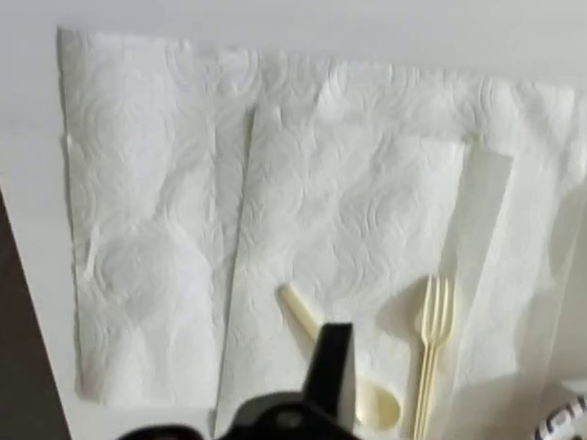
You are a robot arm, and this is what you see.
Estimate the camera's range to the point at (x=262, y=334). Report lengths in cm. It's roughly 53 centimeters from the lens.
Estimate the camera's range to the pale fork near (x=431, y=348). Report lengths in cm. It's roughly 52 centimeters from the lens.
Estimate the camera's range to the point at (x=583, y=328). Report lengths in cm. It's roughly 51 centimeters from the lens.
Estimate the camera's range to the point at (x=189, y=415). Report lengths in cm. It's roughly 56 centimeters from the lens.
